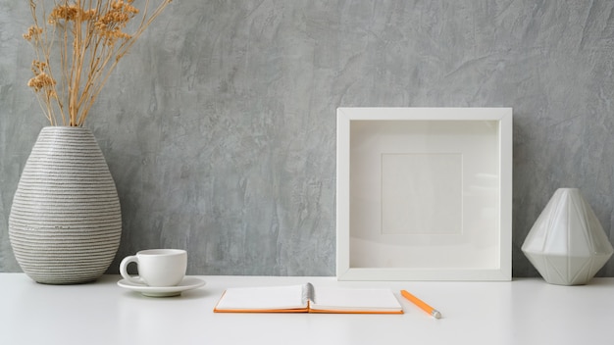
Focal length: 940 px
Can you estimate how long the open notebook is, in meters? Format: JSON
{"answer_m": 0.25}
Can you estimate how long the white coffee cup is, in meters? Format: JSON
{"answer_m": 0.10}
Can you estimate how long the ribbed ceramic vase @ (66, 209) is, in meters? Format: JSON
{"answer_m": 0.25}
